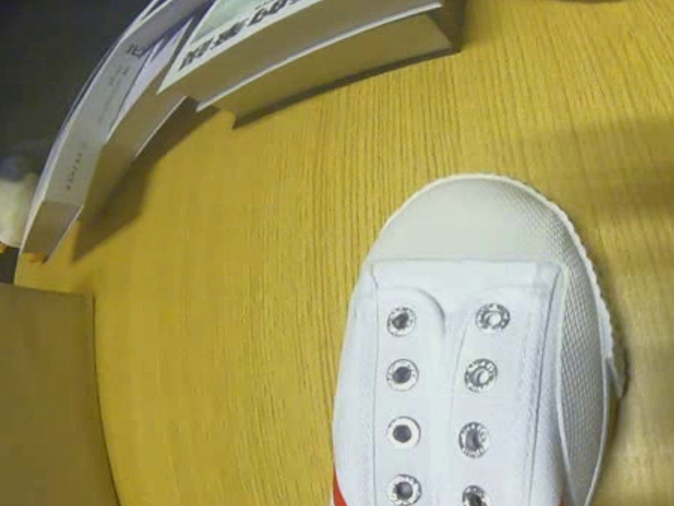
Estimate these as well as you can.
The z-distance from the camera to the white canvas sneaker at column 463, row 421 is 0.115 metres.
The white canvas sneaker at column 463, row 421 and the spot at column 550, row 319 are 0.038 metres apart.
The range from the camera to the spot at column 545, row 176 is 0.188 metres.
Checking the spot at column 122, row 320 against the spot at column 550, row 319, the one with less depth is the spot at column 550, row 319.
